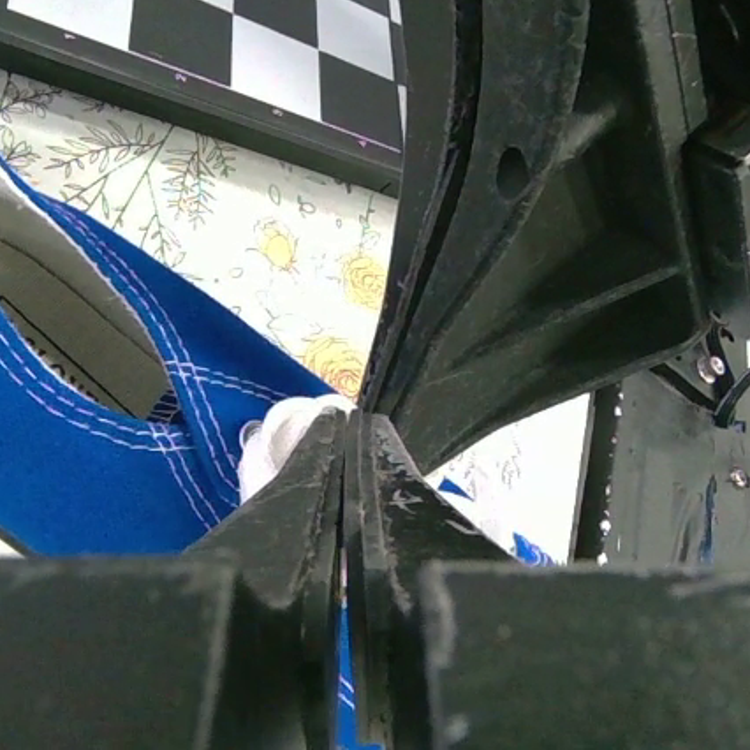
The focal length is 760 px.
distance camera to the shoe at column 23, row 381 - 0.146 m
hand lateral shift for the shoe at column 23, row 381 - Left: 0.064 m
